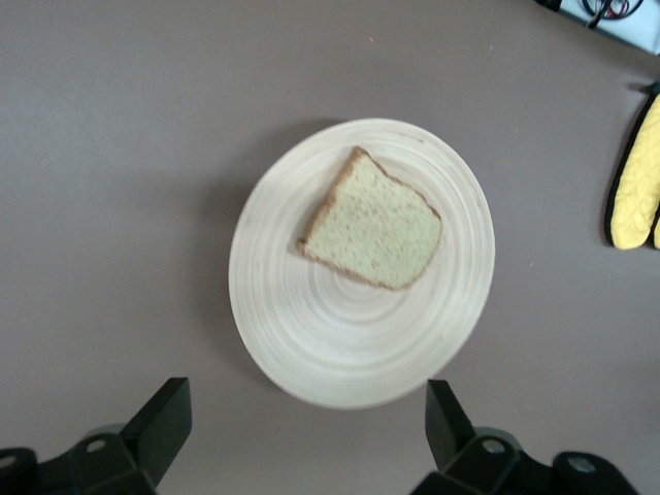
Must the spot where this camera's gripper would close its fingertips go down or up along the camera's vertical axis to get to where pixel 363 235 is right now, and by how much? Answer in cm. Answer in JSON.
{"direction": "up", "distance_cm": 7.9}

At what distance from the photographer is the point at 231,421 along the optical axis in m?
0.428

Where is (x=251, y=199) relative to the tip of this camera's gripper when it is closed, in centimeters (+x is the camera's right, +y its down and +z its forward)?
(-6.2, -10.8, 18.8)

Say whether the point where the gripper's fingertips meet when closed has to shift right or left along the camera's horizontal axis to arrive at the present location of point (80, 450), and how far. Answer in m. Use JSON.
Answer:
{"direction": "left", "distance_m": 0.055}

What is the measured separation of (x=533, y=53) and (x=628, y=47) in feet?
0.551

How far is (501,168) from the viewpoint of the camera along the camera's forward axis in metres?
0.502

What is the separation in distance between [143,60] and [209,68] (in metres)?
0.054

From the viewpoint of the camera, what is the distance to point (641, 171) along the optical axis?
57.5 cm

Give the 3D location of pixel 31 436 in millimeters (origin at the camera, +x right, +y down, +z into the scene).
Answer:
(-272, 166, 358)

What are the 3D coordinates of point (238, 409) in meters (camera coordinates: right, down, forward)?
(-0.102, 0.170, 0.430)

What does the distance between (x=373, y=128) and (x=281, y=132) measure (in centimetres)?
9.1

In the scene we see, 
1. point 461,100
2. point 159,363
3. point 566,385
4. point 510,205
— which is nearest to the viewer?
point 159,363

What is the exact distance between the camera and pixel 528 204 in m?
0.528

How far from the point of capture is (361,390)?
449 millimetres

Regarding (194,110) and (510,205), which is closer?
(194,110)

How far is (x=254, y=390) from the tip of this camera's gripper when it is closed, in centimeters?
29.3

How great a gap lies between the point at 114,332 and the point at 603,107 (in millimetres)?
660

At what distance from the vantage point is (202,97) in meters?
0.361

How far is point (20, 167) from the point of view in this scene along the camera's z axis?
32.0cm

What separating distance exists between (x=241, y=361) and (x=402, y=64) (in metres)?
0.361

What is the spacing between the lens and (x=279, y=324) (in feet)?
1.335

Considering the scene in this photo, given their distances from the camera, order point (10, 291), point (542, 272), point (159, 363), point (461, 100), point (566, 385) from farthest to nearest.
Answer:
point (566, 385), point (542, 272), point (461, 100), point (159, 363), point (10, 291)

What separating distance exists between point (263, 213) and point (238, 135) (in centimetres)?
8.1

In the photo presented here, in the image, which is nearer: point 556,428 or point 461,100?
point 461,100

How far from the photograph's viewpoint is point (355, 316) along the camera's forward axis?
1.478 feet

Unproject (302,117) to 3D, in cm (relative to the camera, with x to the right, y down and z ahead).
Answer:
(-3.1, -13.5, 40.0)
